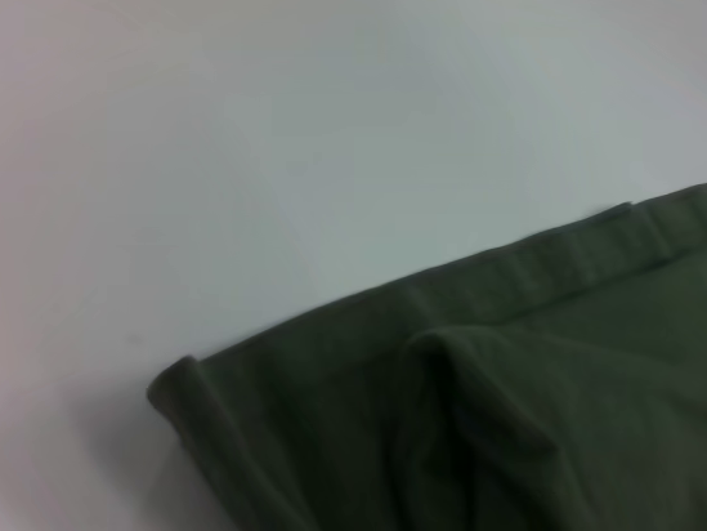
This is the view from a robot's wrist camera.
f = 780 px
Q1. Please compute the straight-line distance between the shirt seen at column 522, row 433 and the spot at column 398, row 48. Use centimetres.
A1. ~25.9 centimetres

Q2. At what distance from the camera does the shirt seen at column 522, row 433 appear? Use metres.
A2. ~0.218 metres

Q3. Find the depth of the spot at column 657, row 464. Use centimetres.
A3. ~27.8 centimetres

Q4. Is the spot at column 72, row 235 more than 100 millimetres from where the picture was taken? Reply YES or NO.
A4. YES

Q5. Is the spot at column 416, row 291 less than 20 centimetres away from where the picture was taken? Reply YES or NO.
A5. NO

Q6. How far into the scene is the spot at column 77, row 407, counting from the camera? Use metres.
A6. ~0.206 metres

